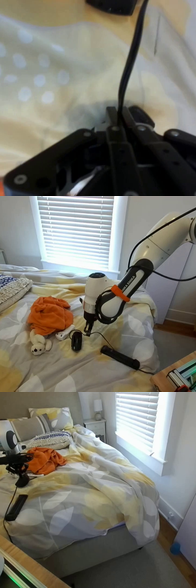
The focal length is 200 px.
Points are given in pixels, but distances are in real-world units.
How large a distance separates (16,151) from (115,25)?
0.670ft

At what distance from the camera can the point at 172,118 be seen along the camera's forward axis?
10.94 inches

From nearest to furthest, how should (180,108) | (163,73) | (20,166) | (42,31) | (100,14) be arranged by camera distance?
(20,166), (42,31), (100,14), (163,73), (180,108)

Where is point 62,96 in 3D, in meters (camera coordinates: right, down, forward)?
(-0.043, -0.002, 0.240)

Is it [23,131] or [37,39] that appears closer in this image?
[37,39]

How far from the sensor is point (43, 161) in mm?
93

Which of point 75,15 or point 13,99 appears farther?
point 13,99

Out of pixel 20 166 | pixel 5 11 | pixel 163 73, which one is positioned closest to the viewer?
pixel 20 166

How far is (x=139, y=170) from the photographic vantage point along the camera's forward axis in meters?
0.093

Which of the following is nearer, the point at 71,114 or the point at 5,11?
the point at 5,11

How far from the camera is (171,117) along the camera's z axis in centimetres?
27.7

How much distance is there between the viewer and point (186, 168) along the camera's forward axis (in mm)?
88

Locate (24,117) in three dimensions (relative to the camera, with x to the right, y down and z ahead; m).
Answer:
(-0.092, 0.025, 0.244)

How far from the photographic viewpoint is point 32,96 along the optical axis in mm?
231

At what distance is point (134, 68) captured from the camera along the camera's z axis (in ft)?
0.774

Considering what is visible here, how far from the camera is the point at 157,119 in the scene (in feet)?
0.902

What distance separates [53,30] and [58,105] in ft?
0.304

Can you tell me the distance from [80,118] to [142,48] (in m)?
0.113

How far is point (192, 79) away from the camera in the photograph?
256 mm

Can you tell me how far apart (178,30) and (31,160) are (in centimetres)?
20.3

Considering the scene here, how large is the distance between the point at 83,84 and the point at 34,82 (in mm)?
56

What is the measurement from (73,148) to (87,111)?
0.483ft

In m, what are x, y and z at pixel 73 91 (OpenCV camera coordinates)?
(-0.030, -0.007, 0.238)
